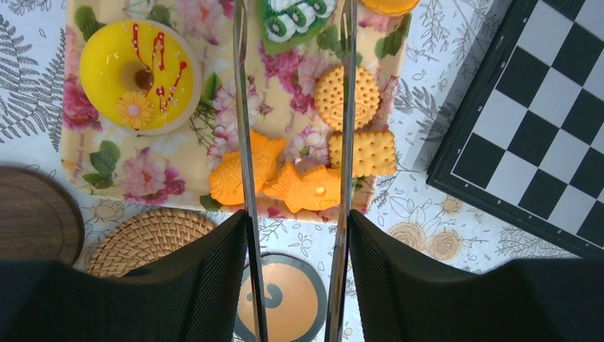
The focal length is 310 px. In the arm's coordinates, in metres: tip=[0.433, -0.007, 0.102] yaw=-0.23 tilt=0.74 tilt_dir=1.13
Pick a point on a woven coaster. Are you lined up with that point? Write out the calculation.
Woven coaster: pixel (162, 229)
Where the gripper would land if it went straight down: (282, 187)
Offset right in the image ~ -0.085 m
Offset up in the image ~ -0.032 m
Image right, in the arm's axes = (cos(yaw), sin(yaw)) = (cos(-0.23), sin(-0.23)) = (0.974, -0.228)
Image up, in the arm's axes = (-sin(yaw), cos(yaw)) = (0.228, 0.974)
Move = offset right * image right + offset up * image up = -0.085 * (0.974, -0.228) + (-0.032) * (0.228, 0.974) = (-0.090, -0.012) m
New position = tip + move = (0.433, -0.007) + (-0.090, -0.012) = (0.343, -0.019) m
Distance to move = sqrt((-0.090)**2 + (-0.012)**2) = 0.091 m
Lined up (within 0.02 m)? 0.091 >= 0.02, so no
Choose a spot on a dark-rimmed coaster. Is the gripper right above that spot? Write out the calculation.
Dark-rimmed coaster: pixel (294, 288)
Where the gripper would land if it went straight down: (282, 187)
Offset right in the image ~ 0.012 m
Offset up in the image ~ -0.091 m
Image right, in the arm's axes = (cos(yaw), sin(yaw)) = (cos(-0.23), sin(-0.23)) = (0.974, -0.228)
Image up, in the arm's axes = (-sin(yaw), cos(yaw)) = (0.228, 0.974)
Move = offset right * image right + offset up * image up = 0.012 * (0.974, -0.228) + (-0.091) * (0.228, 0.974) = (-0.009, -0.091) m
New position = tip + move = (0.433, -0.007) + (-0.009, -0.091) = (0.424, -0.098) m
Distance to move = sqrt((-0.009)**2 + (-0.091)**2) = 0.091 m
Lined up (within 0.02 m)? 0.091 >= 0.02, so no
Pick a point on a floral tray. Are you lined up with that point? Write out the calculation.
Floral tray: pixel (120, 164)
Where the gripper would land if it went straight down: (282, 187)
Offset right in the image ~ -0.110 m
Offset up in the image ~ 0.015 m
Image right, in the arm's axes = (cos(yaw), sin(yaw)) = (cos(-0.23), sin(-0.23)) = (0.974, -0.228)
Image up, in the arm's axes = (-sin(yaw), cos(yaw)) = (0.228, 0.974)
Move = offset right * image right + offset up * image up = -0.110 * (0.974, -0.228) + 0.015 * (0.228, 0.974) = (-0.104, 0.040) m
New position = tip + move = (0.433, -0.007) + (-0.104, 0.040) = (0.329, 0.033) m
Distance to move = sqrt((-0.104)**2 + 0.040**2) = 0.111 m
Lined up (within 0.02 m)? 0.111 >= 0.02, so no
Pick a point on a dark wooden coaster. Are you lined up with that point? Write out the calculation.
Dark wooden coaster: pixel (40, 216)
Where the gripper would land if it went straight down: (282, 187)
Offset right in the image ~ -0.163 m
Offset up in the image ~ -0.020 m
Image right, in the arm's axes = (cos(yaw), sin(yaw)) = (cos(-0.23), sin(-0.23)) = (0.974, -0.228)
Image up, in the arm's axes = (-sin(yaw), cos(yaw)) = (0.228, 0.974)
Move = offset right * image right + offset up * image up = -0.163 * (0.974, -0.228) + (-0.020) * (0.228, 0.974) = (-0.163, 0.018) m
New position = tip + move = (0.433, -0.007) + (-0.163, 0.018) = (0.270, 0.011) m
Distance to move = sqrt((-0.163)**2 + 0.018**2) = 0.164 m
Lined up (within 0.02 m)? 0.164 >= 0.02, so no
